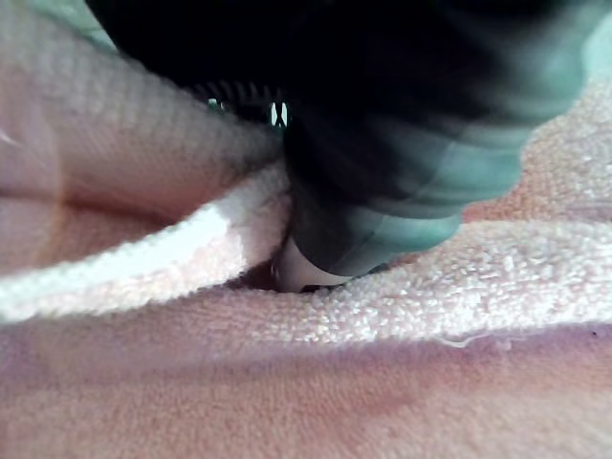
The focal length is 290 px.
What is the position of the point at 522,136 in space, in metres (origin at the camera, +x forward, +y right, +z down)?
(0.067, 0.048, -0.023)

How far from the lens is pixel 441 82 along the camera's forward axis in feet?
0.13

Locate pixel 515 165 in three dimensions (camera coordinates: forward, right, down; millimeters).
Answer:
(72, 51, -18)

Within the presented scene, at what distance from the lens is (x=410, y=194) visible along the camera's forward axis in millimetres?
69

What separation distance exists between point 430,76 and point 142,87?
0.10 meters

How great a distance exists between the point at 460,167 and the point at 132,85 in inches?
4.30

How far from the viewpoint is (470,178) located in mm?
75

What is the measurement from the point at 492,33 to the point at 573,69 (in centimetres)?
1.2

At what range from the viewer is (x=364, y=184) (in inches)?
2.47

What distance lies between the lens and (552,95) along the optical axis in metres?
0.05

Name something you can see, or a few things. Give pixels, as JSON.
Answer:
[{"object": "towel", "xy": [287, 382]}]

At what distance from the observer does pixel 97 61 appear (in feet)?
0.27

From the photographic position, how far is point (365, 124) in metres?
0.05

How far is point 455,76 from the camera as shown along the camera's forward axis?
4.0 centimetres

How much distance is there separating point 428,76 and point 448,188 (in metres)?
0.04
